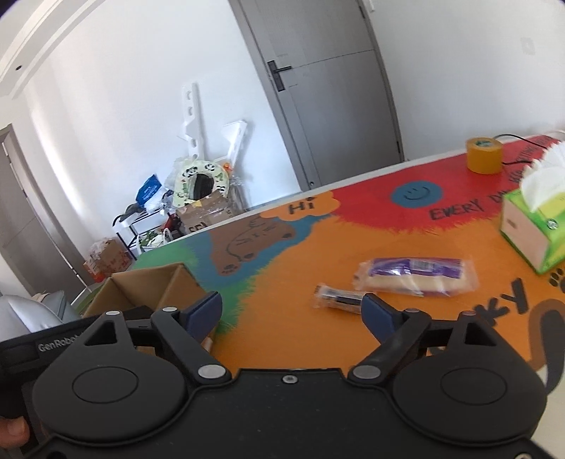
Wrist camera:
Tell me the distance from the camera to the surface at (385, 99). Give it in feet. Number only.
Answer: 5.5
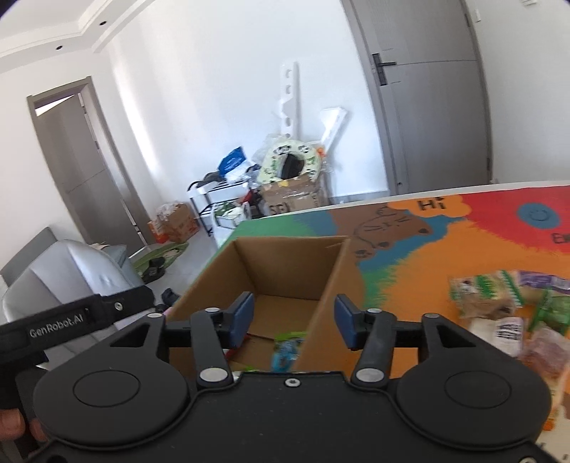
Tell me the distance from the camera to the surface at (438, 230). Give it in feet. Number only.
Answer: 1.3
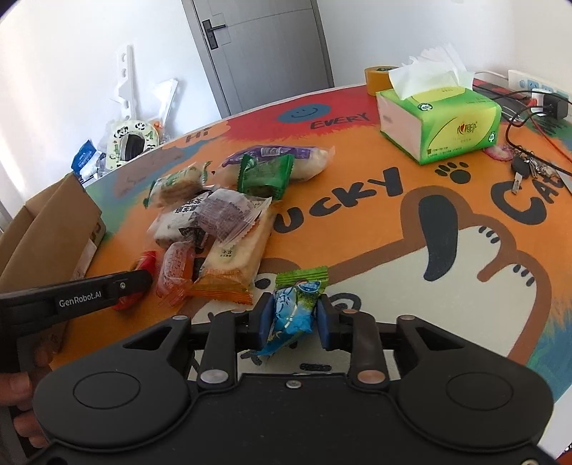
Tell me the distance from the camera to the surface at (172, 103). Give it in feet. Number only.
Answer: 5.3
